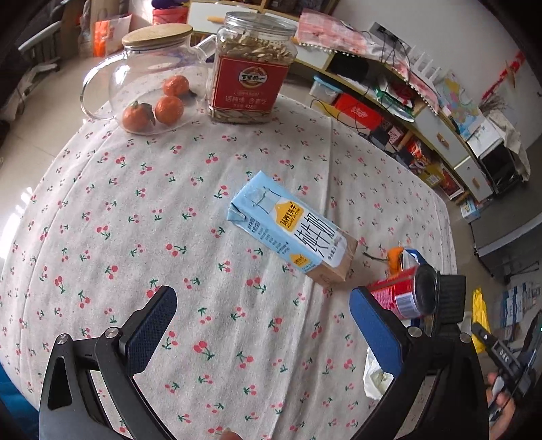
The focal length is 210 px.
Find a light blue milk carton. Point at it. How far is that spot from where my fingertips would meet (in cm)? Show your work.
Where the fingertips would meet: at (264, 282), depth ≈ 13.1 cm
Light blue milk carton: at (273, 216), depth ≈ 17.0 cm
Forward = object depth − fingertip depth = 17.0 − 13.1 = 3.9 cm
Right of the fingertips ≈ 0.8 cm
Down from the fingertips ≈ -4.5 cm
Distance = √(forward² + right² + down²) = √(3.9² + 0.8² + (-4.5)²) = 6.0 cm
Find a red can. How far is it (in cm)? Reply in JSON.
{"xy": [409, 293], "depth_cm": 14.0}
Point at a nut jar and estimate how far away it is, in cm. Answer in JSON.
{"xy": [254, 54], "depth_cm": 16.6}
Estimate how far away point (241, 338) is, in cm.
15.9
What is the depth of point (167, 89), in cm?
21.7
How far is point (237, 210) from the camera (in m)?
0.17
